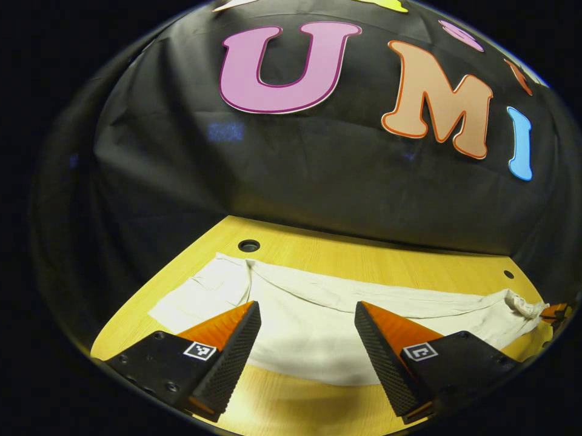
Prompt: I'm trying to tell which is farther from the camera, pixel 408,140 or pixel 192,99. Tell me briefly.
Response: Pixel 192,99 is more distant.

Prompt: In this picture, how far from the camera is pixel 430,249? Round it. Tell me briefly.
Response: It's 46 cm away.

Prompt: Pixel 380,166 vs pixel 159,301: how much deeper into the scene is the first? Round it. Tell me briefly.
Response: by 10 cm

